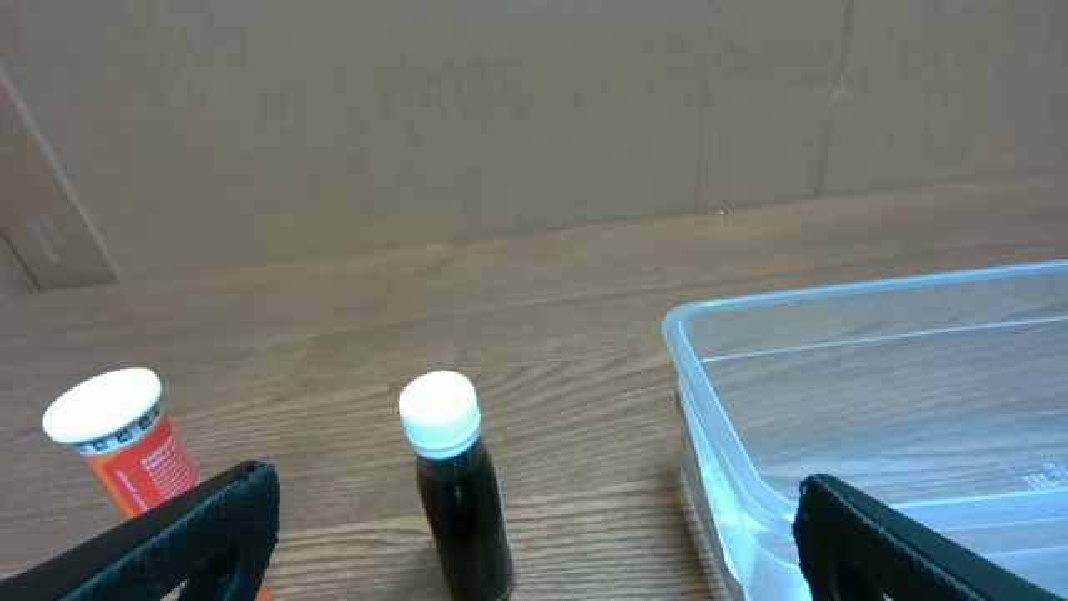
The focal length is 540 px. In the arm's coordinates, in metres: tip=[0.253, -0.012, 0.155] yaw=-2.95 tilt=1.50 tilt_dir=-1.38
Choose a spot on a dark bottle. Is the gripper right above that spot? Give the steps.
Dark bottle: pixel (439, 399)
Going straight down, the gripper lands: below the image
Offset right in the image ≈ -0.042 m
Offset up in the image ≈ 0.096 m
Image right, in the arm's axes = (cos(yaw), sin(yaw)) = (cos(-2.95), sin(-2.95)) = (-0.982, -0.190)
Image up, in the arm's axes = (-sin(yaw), cos(yaw)) = (0.190, -0.982)
Move = offset right × image right + offset up × image up = -0.042 × (-0.982, -0.190) + 0.096 × (0.190, -0.982) = (0.059, -0.086) m
Goal = tip + move = (0.253, -0.012) + (0.059, -0.086) = (0.312, -0.098) m
Length of the move = √(0.059² + (-0.086)²) = 0.104 m
Lined up (within 0.02 m)? 0.104 ≥ 0.02, so no
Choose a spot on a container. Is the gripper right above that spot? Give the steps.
Container: pixel (885, 384)
Going straight down, the gripper lands: below the image
Offset right in the image ≈ 0.183 m
Offset up in the image ≈ 0.168 m
Image right, in the arm's axes = (cos(yaw), sin(yaw)) = (cos(-2.95), sin(-2.95)) = (-0.982, -0.190)
Image up, in the arm's axes = (-sin(yaw), cos(yaw)) = (0.190, -0.982)
Move = offset right × image right + offset up × image up = 0.183 × (-0.982, -0.190) + 0.168 × (0.190, -0.982) = (-0.148, -0.200) m
Goal = tip + move = (0.253, -0.012) + (-0.148, -0.200) = (0.105, -0.212) m
Length of the move = √((-0.148)² + (-0.200)²) = 0.249 m
Lined up (within 0.02 m)? 0.249 ≥ 0.02, so no
